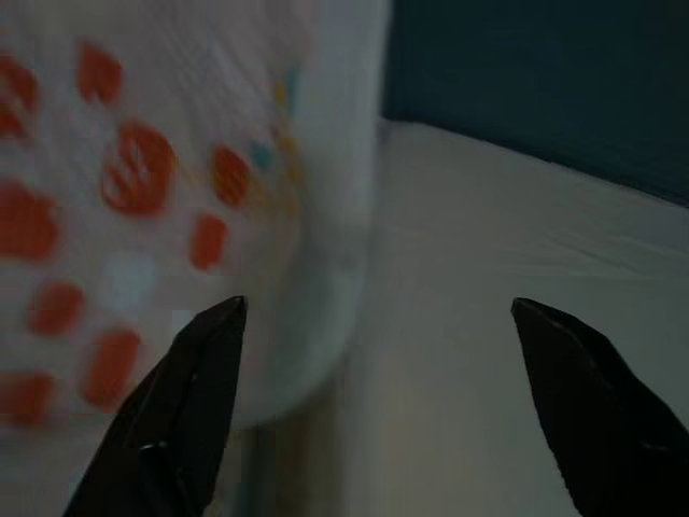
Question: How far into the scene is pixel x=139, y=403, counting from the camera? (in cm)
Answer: The camera is 7.2cm from pixel x=139, y=403.

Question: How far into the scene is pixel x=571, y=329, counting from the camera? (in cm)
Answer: The camera is 9.0cm from pixel x=571, y=329.

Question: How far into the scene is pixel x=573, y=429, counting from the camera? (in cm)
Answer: The camera is 8.1cm from pixel x=573, y=429.

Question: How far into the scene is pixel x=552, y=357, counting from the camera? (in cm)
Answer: The camera is 9.2cm from pixel x=552, y=357.

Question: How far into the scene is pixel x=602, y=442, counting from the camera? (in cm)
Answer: The camera is 7.4cm from pixel x=602, y=442.

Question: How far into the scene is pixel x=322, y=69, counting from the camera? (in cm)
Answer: The camera is 39.3cm from pixel x=322, y=69.

